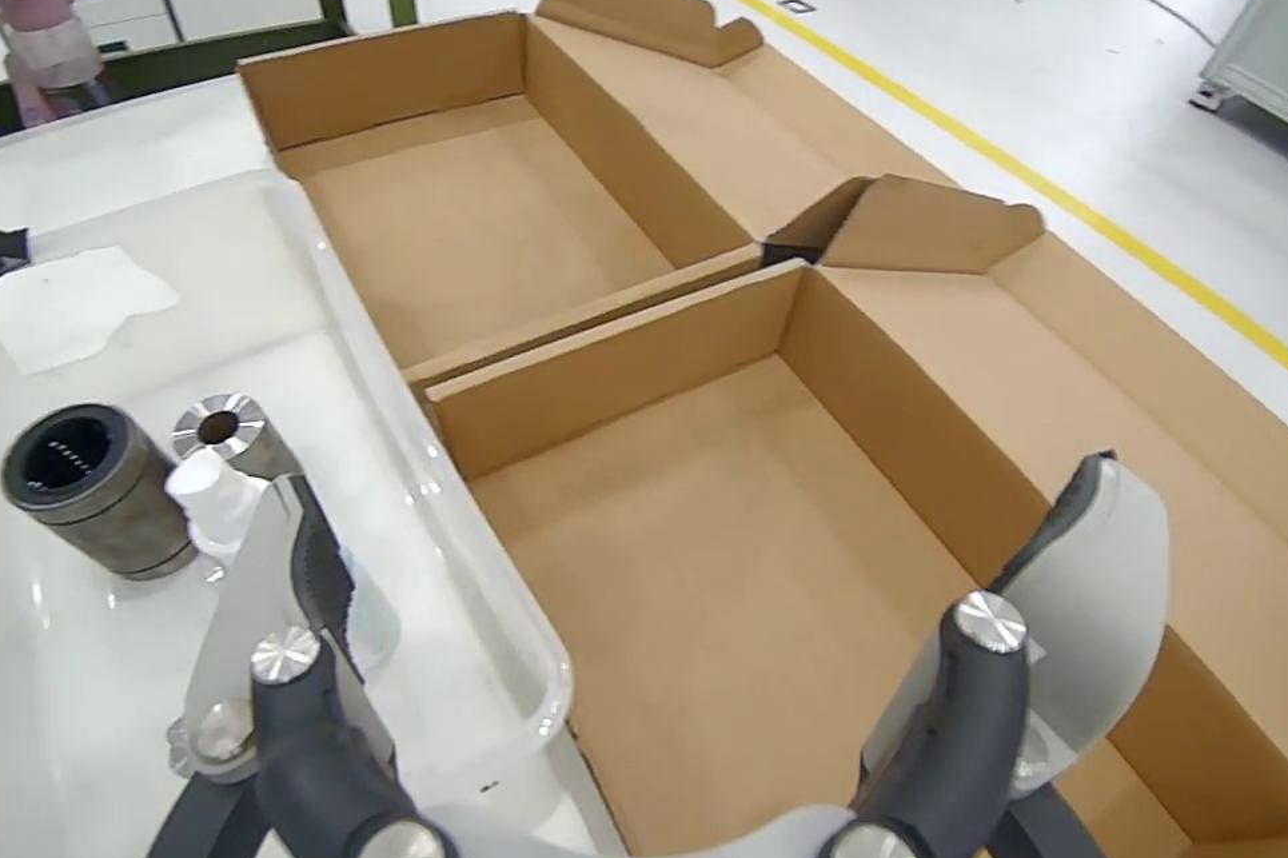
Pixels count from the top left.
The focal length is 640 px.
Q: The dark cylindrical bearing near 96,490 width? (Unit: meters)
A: 0.054 meters
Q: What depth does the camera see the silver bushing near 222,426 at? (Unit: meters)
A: 0.289 meters
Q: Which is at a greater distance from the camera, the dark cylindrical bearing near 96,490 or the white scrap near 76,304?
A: The white scrap
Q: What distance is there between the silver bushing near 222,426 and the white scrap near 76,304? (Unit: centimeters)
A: 9.9 centimeters
